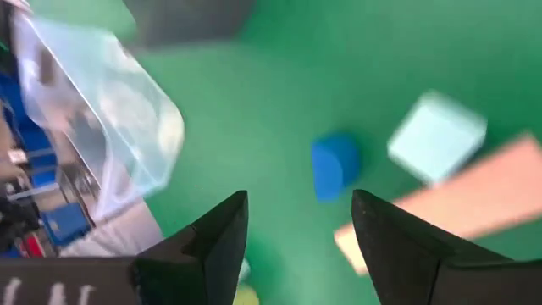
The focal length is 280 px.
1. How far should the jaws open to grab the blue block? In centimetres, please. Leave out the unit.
3.2
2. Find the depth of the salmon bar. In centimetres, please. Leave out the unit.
13.1
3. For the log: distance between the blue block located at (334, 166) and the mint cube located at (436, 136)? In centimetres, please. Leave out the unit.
5.8
